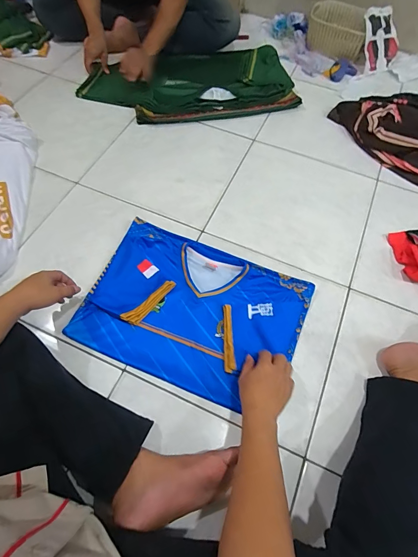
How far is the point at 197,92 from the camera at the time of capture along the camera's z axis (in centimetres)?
109.6

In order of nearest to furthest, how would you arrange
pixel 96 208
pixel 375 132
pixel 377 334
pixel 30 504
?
pixel 30 504
pixel 377 334
pixel 96 208
pixel 375 132

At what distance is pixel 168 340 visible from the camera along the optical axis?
2.279ft

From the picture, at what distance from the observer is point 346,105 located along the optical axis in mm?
1103

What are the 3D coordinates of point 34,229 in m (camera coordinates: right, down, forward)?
(-0.468, -0.133, 0.840)

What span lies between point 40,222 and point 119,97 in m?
0.539

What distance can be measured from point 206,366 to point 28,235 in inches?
22.90

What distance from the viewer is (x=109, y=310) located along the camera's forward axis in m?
0.708

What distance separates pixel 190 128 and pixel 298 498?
1.045m

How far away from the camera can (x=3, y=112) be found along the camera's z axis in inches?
38.68

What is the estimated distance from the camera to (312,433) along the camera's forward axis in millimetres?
623

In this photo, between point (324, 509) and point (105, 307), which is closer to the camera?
point (324, 509)

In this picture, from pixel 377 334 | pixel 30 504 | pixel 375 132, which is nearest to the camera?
pixel 30 504

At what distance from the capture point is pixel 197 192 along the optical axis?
2.928 ft

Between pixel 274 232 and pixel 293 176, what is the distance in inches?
8.96

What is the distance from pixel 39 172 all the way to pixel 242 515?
0.960 meters

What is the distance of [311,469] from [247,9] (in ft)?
5.971

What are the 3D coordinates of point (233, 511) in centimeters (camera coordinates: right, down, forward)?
(3.3, 31.7, 42.7)

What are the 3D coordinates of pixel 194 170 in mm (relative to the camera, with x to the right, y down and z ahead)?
(-42, -322, 929)

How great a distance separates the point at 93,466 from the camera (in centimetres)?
57.3

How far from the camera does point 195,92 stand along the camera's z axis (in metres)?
1.097

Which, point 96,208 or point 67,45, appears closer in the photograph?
point 96,208

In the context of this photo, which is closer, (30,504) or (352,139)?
(30,504)
